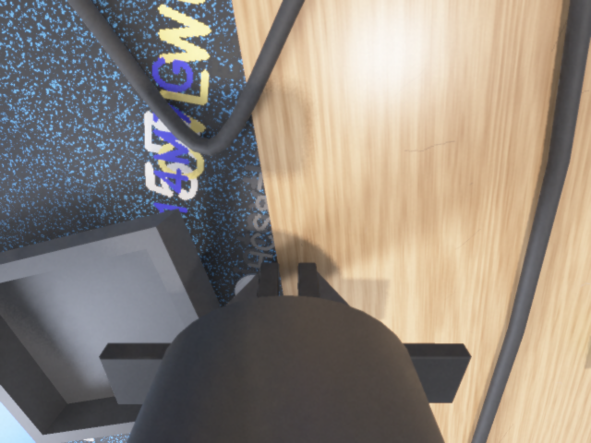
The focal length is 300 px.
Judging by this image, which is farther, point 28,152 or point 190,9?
point 28,152

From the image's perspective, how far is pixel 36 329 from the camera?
16.6 centimetres

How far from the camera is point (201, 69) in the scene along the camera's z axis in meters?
0.117

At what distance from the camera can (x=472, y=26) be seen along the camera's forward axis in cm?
10.6

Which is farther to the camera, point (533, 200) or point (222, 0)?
point (533, 200)

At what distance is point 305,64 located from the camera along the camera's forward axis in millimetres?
113

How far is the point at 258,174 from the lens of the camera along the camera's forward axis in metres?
0.131

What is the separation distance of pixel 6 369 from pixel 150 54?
7.00 inches

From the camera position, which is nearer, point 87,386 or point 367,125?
point 367,125

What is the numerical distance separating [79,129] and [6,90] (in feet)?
0.101

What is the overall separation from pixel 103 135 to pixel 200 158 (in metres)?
0.041

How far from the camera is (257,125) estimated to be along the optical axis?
122 mm

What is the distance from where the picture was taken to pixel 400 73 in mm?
113

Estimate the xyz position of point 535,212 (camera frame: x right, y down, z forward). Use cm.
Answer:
(10.3, -0.4, 13.0)

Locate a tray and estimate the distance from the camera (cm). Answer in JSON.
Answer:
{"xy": [90, 316], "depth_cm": 16.1}

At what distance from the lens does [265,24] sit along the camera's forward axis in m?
0.109

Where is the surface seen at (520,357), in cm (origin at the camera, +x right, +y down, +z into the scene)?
(11.9, 7.2, 16.0)

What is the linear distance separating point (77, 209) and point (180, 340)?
103mm
